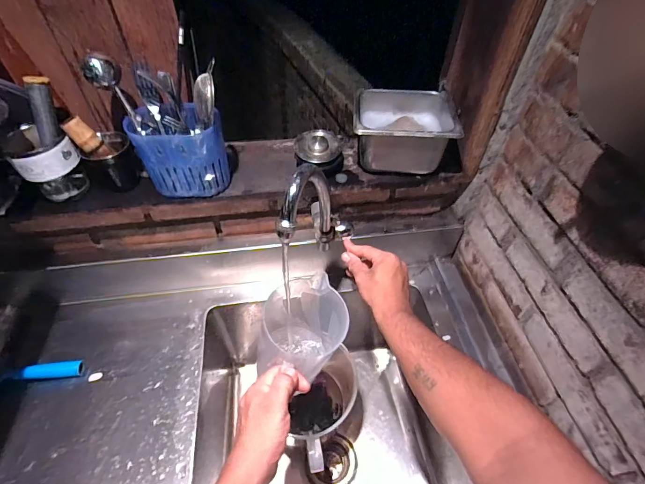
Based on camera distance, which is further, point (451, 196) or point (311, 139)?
point (451, 196)

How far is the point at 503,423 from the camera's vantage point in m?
0.321

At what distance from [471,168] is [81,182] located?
67.8cm

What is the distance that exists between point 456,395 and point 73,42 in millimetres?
681

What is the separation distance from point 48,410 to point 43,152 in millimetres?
427

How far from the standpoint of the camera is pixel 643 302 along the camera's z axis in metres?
0.386

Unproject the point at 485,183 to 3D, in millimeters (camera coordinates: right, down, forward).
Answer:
(302, -108, 659)

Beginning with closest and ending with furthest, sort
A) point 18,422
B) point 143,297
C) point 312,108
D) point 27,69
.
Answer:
1. point 27,69
2. point 18,422
3. point 143,297
4. point 312,108

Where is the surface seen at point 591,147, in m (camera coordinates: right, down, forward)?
(0.329, -0.116, 0.435)

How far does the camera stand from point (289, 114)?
8.470 feet

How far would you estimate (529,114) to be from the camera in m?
0.535

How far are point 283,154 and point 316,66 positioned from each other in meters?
1.279

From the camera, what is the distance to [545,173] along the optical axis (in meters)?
0.513

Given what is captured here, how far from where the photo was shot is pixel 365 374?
3.080ft

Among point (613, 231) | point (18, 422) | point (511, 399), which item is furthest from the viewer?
point (18, 422)

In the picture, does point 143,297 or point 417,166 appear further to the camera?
point 143,297

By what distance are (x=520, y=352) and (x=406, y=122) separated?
0.451 meters

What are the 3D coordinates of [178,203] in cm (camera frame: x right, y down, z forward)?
(-24.7, -6.6, 60.8)

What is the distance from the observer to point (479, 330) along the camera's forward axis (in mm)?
683

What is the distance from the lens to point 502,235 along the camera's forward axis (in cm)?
62.5

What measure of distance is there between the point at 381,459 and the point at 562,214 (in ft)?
2.143

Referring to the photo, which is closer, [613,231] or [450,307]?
[613,231]

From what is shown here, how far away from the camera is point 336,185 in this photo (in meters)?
0.632
